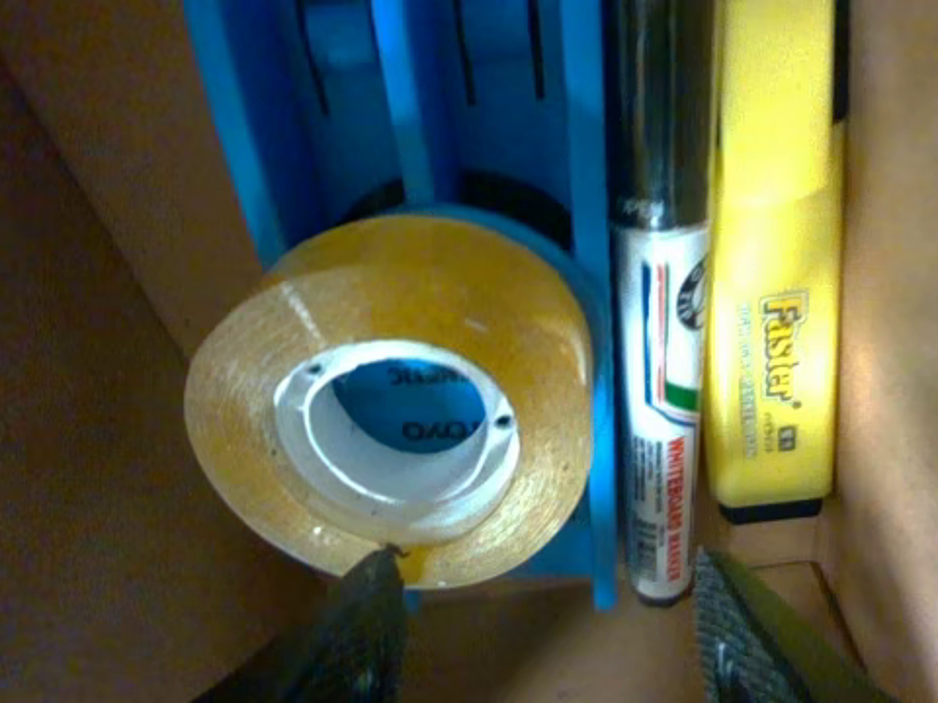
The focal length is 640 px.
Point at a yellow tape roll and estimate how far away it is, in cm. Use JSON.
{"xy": [399, 284], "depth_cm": 7.8}
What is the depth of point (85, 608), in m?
0.102
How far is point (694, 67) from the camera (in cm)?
8.4
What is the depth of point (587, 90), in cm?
8.5
